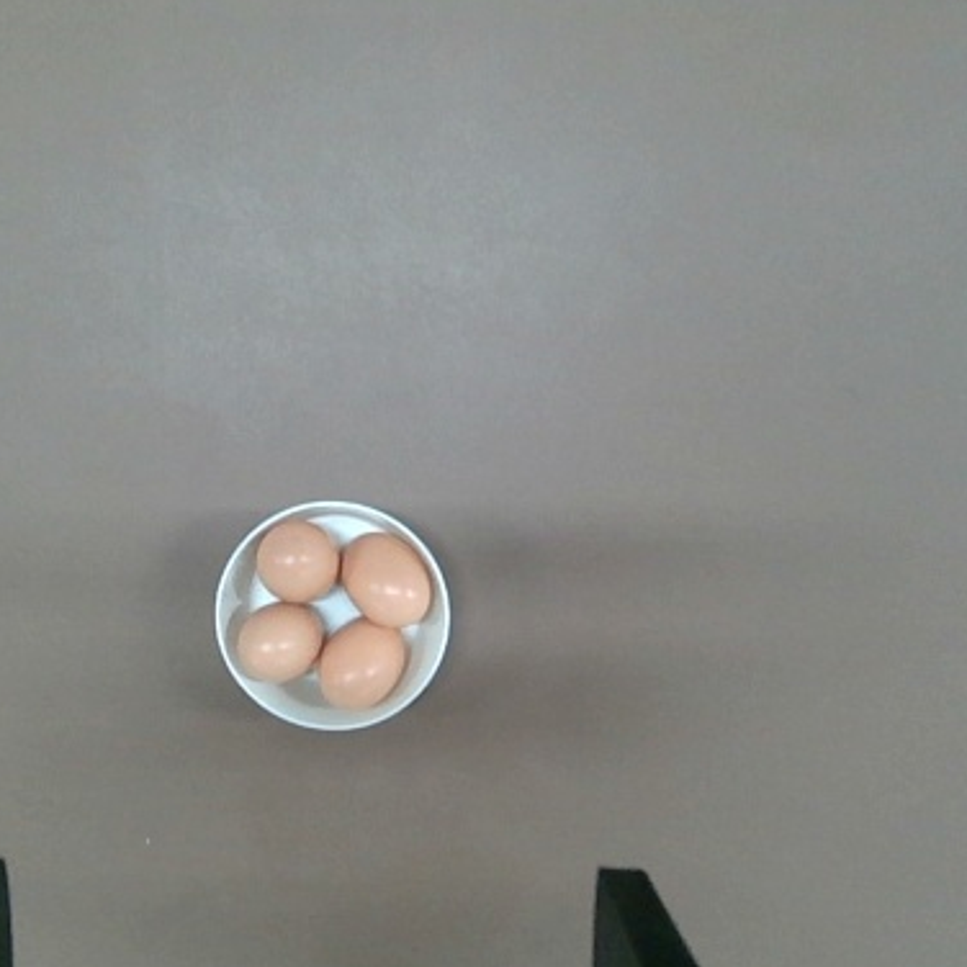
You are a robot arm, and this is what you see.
<question>What lateral offset separates the bowl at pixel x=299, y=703 from the gripper's fingertips? Report lengths in centimeters. Round it.</question>
<answer>Left by 3 centimeters</answer>
<question>With respect to the gripper, is the egg at pixel x=384, y=574 located on the left or on the right?</question>
<answer>Right</answer>
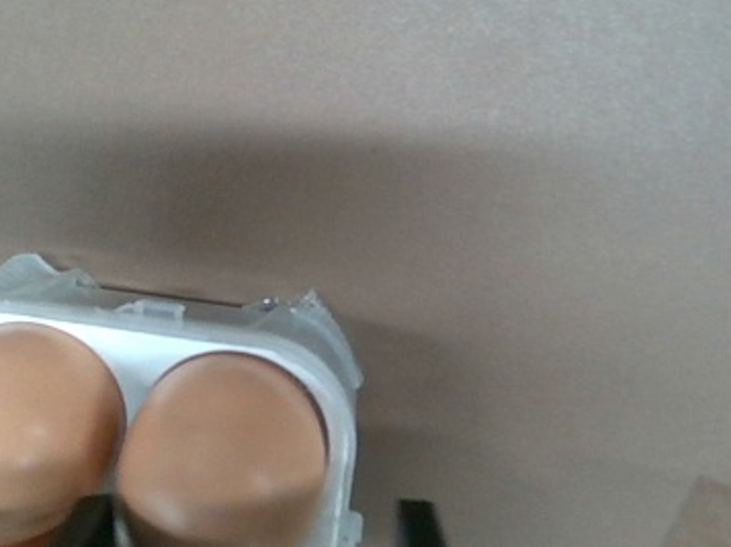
<question>What lateral offset separates the egg at pixel x=13, y=427 from the gripper's fingertips? Report lengths in centimeters. Round it.</question>
<answer>Left by 4 centimeters</answer>
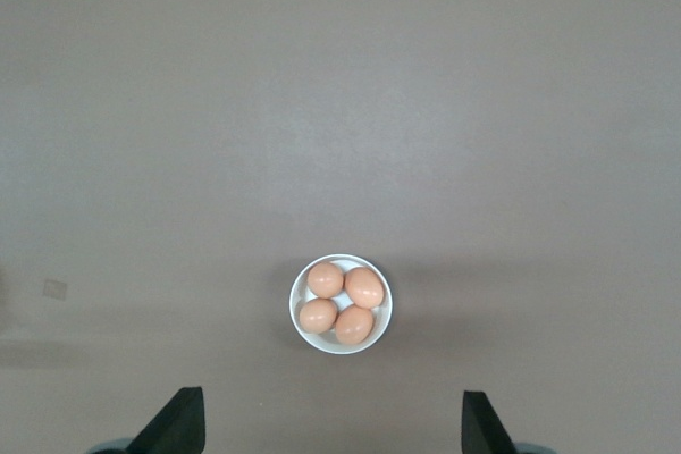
<question>What lateral offset separates the bowl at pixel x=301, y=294 from the gripper's fingertips? Report lengths in centimeters. Round it.</question>
<answer>Left by 6 centimeters</answer>
